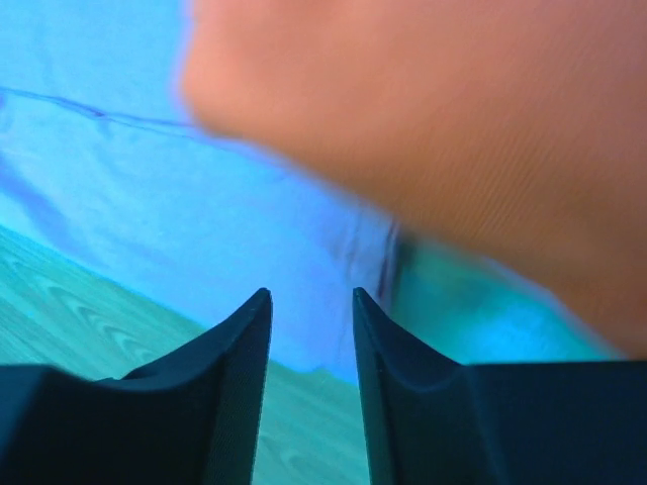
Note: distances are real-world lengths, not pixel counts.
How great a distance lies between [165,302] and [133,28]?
6.65 inches

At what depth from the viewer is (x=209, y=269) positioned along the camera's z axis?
0.801 ft

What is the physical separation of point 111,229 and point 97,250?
2.5cm

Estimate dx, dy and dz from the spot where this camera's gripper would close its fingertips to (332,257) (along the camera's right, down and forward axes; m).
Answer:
(0.009, -0.013, 0.059)

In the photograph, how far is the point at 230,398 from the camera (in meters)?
0.091

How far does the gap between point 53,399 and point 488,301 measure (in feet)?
0.580

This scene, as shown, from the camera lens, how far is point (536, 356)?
179mm

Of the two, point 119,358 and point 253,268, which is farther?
point 119,358

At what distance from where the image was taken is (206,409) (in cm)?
7.4

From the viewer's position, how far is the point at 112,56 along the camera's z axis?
0.773 ft

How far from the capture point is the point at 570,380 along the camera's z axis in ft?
0.109

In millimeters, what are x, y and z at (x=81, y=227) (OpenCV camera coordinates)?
(-177, -12, 284)

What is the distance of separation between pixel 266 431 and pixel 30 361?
0.835 feet

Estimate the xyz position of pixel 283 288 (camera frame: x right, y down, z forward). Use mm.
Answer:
(-24, 25, 226)

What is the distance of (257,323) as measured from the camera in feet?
0.402

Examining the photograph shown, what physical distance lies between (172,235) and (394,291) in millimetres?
143

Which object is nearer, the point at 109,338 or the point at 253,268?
the point at 253,268

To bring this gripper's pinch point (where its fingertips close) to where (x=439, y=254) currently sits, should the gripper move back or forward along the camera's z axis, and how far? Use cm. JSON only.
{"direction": "forward", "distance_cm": 3.8}

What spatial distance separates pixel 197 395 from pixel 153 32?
8.76 inches

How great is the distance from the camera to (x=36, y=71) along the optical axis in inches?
10.42

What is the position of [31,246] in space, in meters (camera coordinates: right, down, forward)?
(-0.240, 0.001, 0.319)

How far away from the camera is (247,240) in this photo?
22.9 centimetres

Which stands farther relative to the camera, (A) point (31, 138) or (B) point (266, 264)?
(A) point (31, 138)

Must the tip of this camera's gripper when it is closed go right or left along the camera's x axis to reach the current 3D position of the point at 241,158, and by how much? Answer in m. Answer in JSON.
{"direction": "left", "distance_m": 0.040}

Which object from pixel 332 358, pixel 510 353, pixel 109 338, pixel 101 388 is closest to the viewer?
pixel 101 388

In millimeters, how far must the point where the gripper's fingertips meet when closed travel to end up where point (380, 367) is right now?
69

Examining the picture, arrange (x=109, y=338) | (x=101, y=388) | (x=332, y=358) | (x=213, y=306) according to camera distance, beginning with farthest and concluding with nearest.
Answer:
(x=109, y=338) > (x=213, y=306) > (x=332, y=358) > (x=101, y=388)
